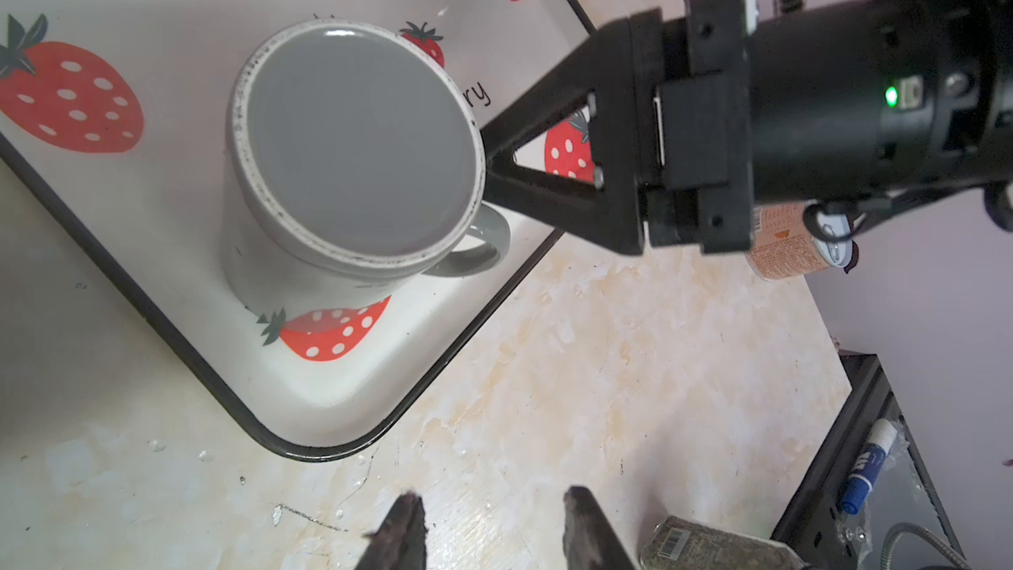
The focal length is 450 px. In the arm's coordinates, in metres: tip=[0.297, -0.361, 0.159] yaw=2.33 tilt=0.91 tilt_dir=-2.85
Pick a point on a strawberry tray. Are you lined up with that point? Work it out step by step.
Strawberry tray: pixel (80, 10)
Spot straight below the gripper: (334, 468)
Gap right in the image ≈ -0.130 m
Gap up in the image ≈ 0.184 m
Image right, in the arm's axes = (cos(yaw), sin(yaw)) = (cos(2.33), sin(2.33)) = (-0.688, 0.725)
Image up, in the arm's axes = (-sin(yaw), cos(yaw)) = (-0.725, -0.688)
Move = gap right · image right + gap up · image up = -0.130 · (-0.688, 0.725) + 0.184 · (-0.725, -0.688) = (-0.044, -0.221) m
Goal = tip + move = (0.297, -0.361) + (-0.044, -0.221) = (0.253, -0.582) m
Distance to move = √((-0.044)² + (-0.221)²) = 0.225 m
Lined up (within 0.02 m)? 0.225 ≥ 0.02, so no
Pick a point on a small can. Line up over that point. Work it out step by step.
Small can: pixel (786, 255)
Spot straight below the gripper: (334, 468)
Gap right in the image ≈ 0.381 m
Gap up in the image ≈ 0.154 m
Image right, in the arm's axes = (cos(yaw), sin(yaw)) = (cos(2.33), sin(2.33)) = (-0.688, 0.725)
Image up, in the arm's axes = (-sin(yaw), cos(yaw)) = (-0.725, -0.688)
Move = gap right · image right + gap up · image up = 0.381 · (-0.688, 0.725) + 0.154 · (-0.725, -0.688) = (-0.374, 0.170) m
Goal = tip + move = (0.297, -0.361) + (-0.374, 0.170) = (-0.077, -0.191) m
Distance to move = √((-0.374)² + 0.170²) = 0.411 m
Lined up before the move (within 0.02 m)? 0.411 ≥ 0.02, so no
